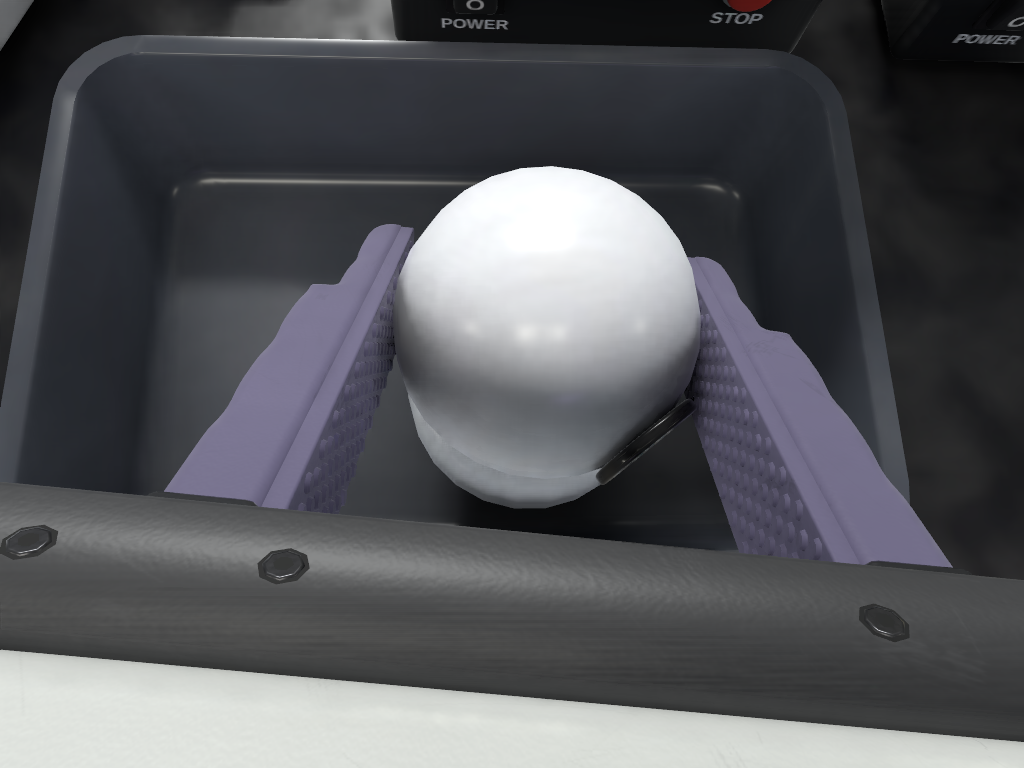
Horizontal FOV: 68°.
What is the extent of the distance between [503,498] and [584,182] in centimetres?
9.4

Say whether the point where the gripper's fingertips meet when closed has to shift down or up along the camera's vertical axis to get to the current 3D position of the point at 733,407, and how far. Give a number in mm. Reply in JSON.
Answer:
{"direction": "down", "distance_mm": 32}

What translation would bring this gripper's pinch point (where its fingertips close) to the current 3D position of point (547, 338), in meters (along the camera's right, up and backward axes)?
(-0.002, -0.019, 0.063)

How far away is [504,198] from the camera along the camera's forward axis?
153 mm

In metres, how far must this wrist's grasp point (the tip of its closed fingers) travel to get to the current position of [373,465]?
0.096

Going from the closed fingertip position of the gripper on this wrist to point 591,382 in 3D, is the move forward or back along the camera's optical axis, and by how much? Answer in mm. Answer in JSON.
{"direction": "back", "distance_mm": 60}

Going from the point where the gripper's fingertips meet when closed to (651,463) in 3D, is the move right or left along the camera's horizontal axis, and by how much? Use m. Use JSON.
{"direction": "right", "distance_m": 0.041}

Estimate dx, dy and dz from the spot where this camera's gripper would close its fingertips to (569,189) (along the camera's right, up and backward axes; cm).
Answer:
(0.3, 1.2, 5.3)

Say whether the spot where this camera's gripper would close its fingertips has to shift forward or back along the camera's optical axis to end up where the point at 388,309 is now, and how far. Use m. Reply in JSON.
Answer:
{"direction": "back", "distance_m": 0.044}

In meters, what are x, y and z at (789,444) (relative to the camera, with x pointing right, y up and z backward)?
(0.045, -0.010, -0.123)

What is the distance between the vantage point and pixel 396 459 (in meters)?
0.262

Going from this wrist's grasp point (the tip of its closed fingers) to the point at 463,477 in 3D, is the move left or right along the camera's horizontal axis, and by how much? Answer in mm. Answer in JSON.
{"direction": "left", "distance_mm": 22}

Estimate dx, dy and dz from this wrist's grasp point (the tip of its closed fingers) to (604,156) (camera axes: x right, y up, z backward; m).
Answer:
(0.026, 0.058, -0.080)

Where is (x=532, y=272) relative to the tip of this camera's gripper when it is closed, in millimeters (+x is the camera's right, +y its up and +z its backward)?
(-5, -6, 63)

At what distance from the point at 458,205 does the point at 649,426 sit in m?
0.062

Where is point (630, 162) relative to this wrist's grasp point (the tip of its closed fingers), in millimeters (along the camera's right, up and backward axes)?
(37, 57, -83)

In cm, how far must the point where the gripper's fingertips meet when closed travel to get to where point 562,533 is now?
9.3

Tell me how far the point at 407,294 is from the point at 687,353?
2.37 inches

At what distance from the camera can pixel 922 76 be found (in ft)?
1.065

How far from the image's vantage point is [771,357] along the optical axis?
14.9 cm
